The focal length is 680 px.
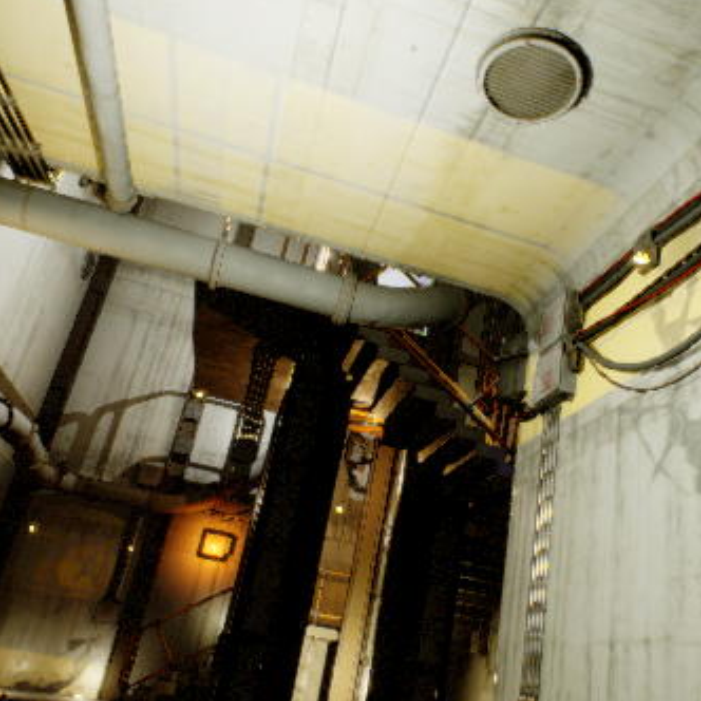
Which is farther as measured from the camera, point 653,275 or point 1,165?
point 1,165

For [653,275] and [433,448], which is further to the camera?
[433,448]

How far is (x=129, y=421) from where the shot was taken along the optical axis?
61.0ft

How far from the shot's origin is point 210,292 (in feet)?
38.0

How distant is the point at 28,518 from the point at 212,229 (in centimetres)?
971

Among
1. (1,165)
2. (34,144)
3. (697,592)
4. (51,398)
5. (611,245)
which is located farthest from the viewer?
(51,398)

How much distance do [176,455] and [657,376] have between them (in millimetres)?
15354

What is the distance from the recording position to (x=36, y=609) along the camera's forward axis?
16360 mm

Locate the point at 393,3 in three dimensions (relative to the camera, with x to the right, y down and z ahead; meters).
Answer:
(0.33, -2.42, 4.95)

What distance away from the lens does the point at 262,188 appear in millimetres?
7129

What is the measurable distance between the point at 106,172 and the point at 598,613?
19.8 feet

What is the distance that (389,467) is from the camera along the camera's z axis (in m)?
16.6

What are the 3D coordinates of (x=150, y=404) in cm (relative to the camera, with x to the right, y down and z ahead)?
(-538, 156, 1888)

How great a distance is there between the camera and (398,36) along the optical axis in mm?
5182

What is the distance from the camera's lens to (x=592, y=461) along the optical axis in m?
5.63

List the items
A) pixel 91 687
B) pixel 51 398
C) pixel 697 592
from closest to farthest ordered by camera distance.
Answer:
1. pixel 697 592
2. pixel 91 687
3. pixel 51 398

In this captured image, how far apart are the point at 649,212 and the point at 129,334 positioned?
1630 cm

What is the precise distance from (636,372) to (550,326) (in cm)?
162

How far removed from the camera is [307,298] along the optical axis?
25.9 feet

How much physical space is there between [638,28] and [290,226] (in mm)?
4044

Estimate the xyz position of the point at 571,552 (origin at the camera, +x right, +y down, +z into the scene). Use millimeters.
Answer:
(1898, 1740, 5543)

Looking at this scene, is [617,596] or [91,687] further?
[91,687]

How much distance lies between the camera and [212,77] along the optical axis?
5.94m
